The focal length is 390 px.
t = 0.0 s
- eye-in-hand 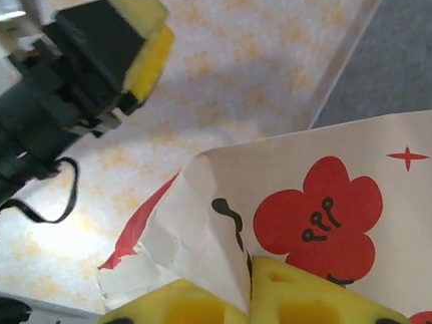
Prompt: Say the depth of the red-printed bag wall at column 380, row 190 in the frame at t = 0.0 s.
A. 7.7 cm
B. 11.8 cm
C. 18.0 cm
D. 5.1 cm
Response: B. 11.8 cm

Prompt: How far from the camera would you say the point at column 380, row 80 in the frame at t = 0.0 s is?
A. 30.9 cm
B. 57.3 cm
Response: B. 57.3 cm

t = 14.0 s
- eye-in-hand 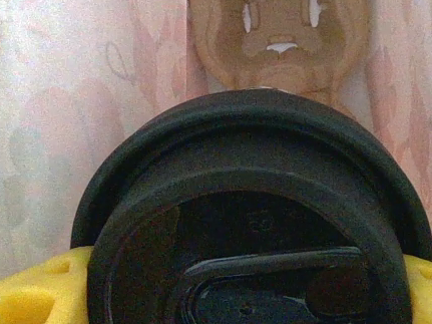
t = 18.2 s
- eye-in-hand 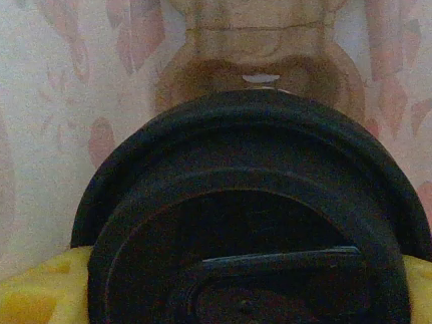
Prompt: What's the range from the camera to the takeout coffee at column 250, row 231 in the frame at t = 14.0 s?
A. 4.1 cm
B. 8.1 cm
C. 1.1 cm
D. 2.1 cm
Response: B. 8.1 cm

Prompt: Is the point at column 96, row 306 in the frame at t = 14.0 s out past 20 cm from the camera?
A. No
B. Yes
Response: A. No

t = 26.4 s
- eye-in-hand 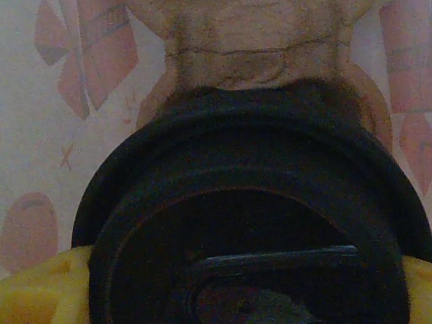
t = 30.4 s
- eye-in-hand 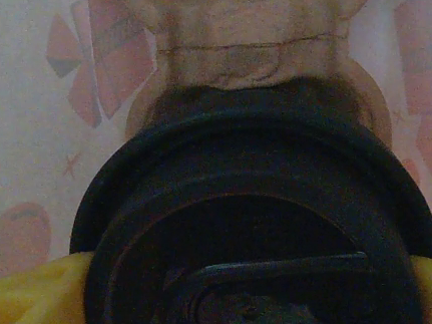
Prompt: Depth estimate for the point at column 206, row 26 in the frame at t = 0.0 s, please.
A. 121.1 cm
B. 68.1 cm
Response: B. 68.1 cm

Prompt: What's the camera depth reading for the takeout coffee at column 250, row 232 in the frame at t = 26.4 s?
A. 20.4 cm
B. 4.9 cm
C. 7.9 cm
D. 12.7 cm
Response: C. 7.9 cm

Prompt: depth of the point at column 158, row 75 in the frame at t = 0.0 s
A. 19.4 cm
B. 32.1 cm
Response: B. 32.1 cm

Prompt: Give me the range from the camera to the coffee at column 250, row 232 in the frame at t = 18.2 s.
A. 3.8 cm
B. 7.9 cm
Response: B. 7.9 cm

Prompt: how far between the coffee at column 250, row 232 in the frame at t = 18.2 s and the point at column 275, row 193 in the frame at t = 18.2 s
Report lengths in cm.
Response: 1.0 cm

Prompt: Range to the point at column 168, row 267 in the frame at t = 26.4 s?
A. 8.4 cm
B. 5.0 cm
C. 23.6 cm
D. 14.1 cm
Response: A. 8.4 cm

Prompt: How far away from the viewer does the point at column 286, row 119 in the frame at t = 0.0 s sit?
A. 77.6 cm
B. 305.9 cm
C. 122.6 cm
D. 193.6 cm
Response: A. 77.6 cm

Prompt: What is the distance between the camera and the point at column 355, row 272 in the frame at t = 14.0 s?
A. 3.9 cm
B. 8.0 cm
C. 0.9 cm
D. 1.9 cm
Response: B. 8.0 cm

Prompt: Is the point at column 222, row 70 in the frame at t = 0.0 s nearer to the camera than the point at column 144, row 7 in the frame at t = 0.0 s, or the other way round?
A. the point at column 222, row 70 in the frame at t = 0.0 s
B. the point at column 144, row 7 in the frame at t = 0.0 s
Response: B. the point at column 144, row 7 in the frame at t = 0.0 s

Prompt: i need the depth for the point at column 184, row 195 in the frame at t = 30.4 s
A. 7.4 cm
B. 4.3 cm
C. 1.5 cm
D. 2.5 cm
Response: A. 7.4 cm

